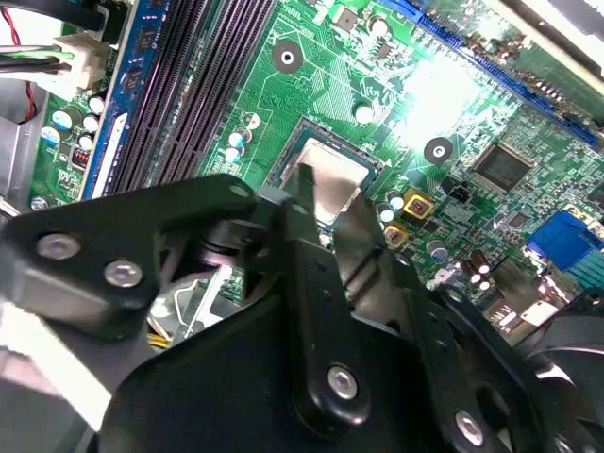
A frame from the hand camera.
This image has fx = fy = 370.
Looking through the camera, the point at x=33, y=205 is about 0.179 metres away.
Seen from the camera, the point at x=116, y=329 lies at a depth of 0.065 metres.
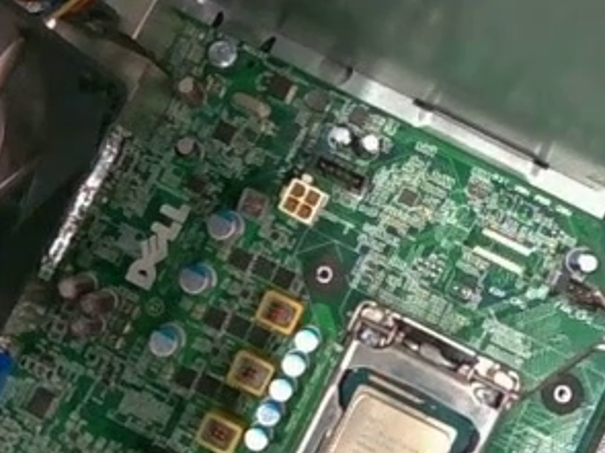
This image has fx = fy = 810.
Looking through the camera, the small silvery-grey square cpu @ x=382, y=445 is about 0.224 metres away.
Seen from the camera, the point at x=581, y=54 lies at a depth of 0.140 metres.
